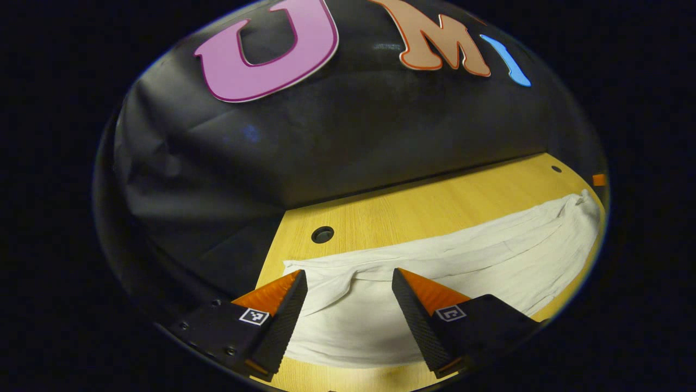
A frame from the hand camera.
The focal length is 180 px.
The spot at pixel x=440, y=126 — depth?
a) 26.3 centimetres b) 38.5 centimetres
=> a
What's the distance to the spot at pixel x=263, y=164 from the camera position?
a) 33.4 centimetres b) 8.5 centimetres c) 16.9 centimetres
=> a
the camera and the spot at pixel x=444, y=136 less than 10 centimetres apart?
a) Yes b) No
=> b
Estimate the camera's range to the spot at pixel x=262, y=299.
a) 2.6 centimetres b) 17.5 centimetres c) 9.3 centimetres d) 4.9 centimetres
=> c
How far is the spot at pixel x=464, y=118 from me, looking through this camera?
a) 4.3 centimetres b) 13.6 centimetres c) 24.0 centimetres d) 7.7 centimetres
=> c
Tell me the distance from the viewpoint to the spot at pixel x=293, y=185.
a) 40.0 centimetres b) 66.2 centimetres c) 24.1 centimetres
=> a
